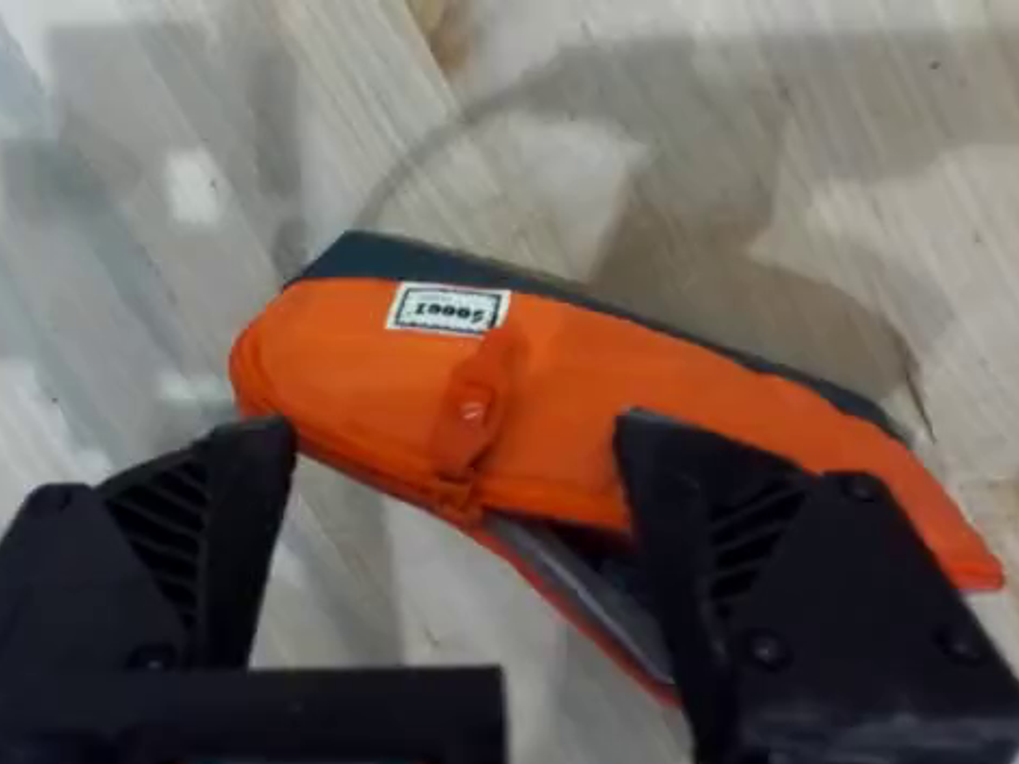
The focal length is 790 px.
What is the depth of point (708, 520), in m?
0.146
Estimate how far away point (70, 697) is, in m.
0.096
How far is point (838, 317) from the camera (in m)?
0.264
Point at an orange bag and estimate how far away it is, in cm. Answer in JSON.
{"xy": [451, 371], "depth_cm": 22.4}
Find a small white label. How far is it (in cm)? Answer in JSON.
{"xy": [451, 310], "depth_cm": 24.7}
